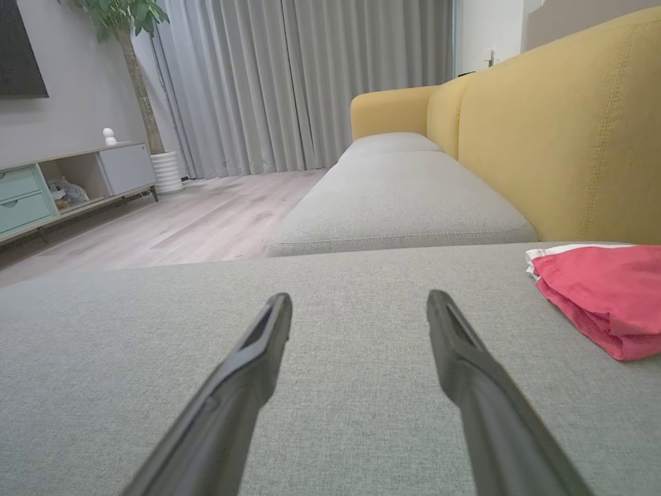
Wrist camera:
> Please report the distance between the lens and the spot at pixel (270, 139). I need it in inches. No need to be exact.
150in
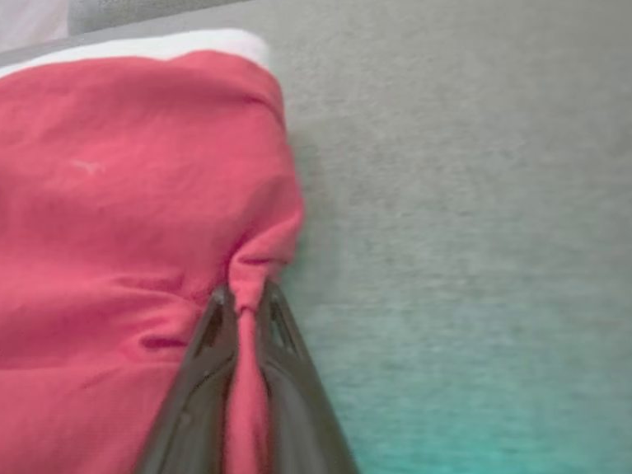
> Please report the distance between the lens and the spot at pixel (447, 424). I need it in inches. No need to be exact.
4in
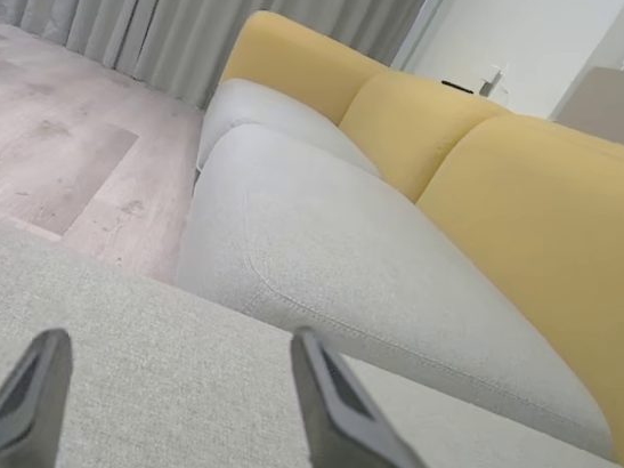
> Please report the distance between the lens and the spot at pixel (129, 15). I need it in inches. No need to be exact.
133in
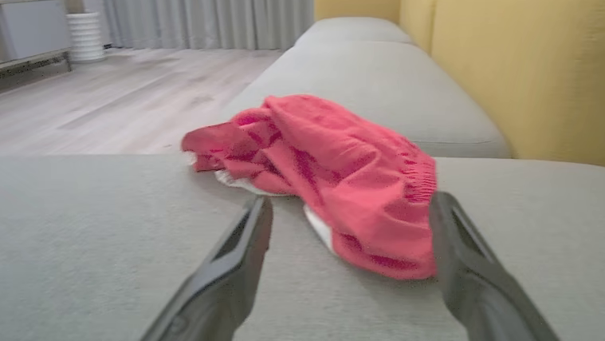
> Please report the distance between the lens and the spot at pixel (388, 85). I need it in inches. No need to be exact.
34in
